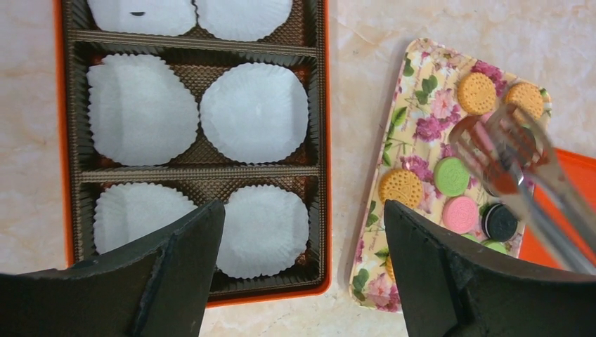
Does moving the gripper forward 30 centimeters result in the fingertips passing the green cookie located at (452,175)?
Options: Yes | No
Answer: Yes
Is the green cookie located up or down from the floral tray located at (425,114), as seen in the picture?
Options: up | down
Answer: down
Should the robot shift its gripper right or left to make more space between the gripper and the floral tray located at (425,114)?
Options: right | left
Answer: left
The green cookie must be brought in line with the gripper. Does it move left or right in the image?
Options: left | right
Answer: left
